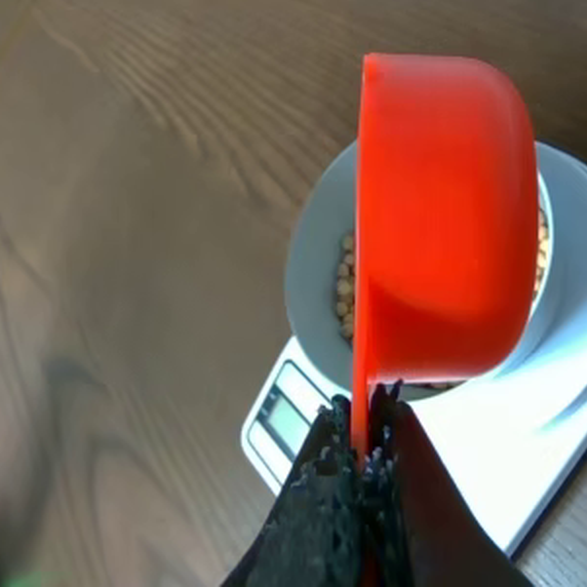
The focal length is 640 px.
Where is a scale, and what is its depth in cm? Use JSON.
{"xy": [511, 449], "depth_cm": 25.7}
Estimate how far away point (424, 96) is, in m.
0.10
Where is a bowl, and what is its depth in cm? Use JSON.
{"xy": [328, 215], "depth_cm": 29.1}
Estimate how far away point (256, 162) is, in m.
0.45
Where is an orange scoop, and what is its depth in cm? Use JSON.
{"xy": [445, 141], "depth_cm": 9.9}
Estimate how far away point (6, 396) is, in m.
0.55
